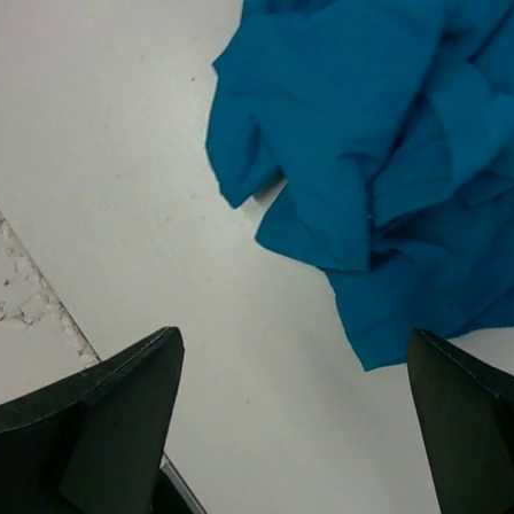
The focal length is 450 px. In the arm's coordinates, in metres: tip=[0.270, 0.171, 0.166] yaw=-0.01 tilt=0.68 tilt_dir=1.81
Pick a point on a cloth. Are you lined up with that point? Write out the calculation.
Cloth: pixel (466, 148)
Spot straight below the gripper: (334, 270)
Offset right in the picture ≈ 0.060 m
Offset up in the picture ≈ 0.064 m
Picture right, in the arm's axes = (cos(yaw), sin(yaw)) = (cos(-0.01), sin(-0.01)) = (1.000, -0.010)
Picture up, in the arm's axes = (-sin(yaw), cos(yaw)) = (0.010, 1.000)
Move = offset right * picture right + offset up * picture up = 0.060 * (1.000, -0.010) + 0.064 * (0.010, 1.000) = (0.061, 0.063) m
Target = tip + move = (0.270, 0.171) + (0.061, 0.063) = (0.331, 0.234) m
Distance to move = sqrt(0.061^2 + 0.063^2) = 0.088 m
Lined up (within 0.02 m)? 0.088 >= 0.02, so no
